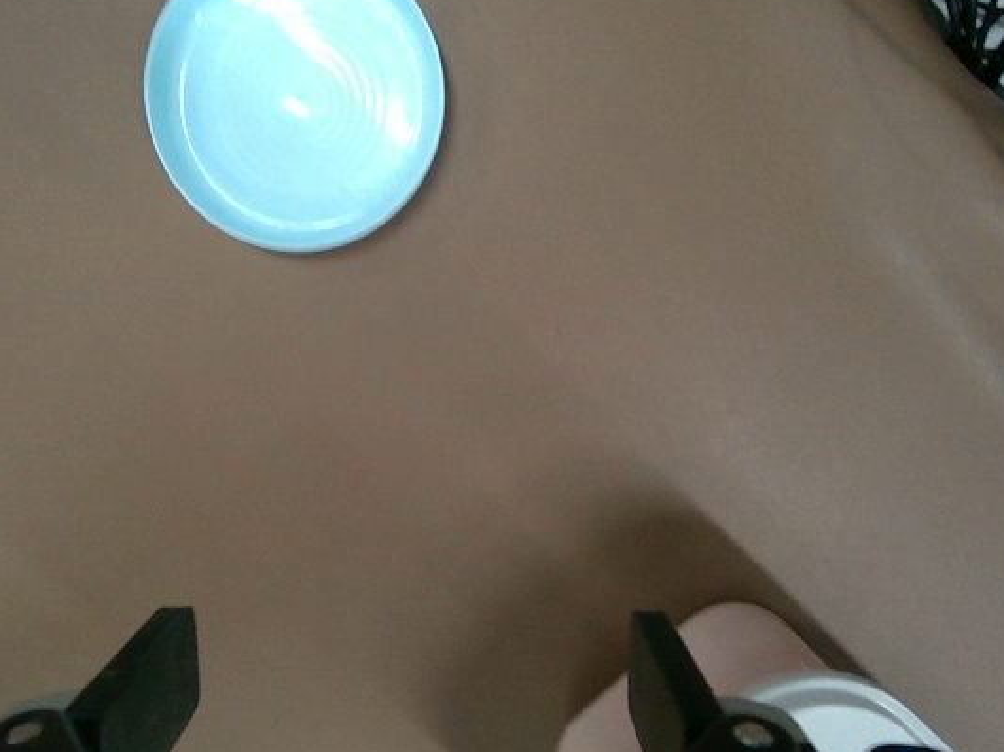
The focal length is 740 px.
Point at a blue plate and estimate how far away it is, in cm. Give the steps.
Location: (296, 91)
Endpoints: (144, 92), (446, 92)
Apparent size = 446 - 144 = 302 px
Actual size: about 18.6 cm
Distance from the camera = focal length * actual size / apparent size = 740 * 18.6 / 302 = 45.6 cm
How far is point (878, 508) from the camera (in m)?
0.497
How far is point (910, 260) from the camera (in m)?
0.470
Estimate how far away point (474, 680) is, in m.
0.528
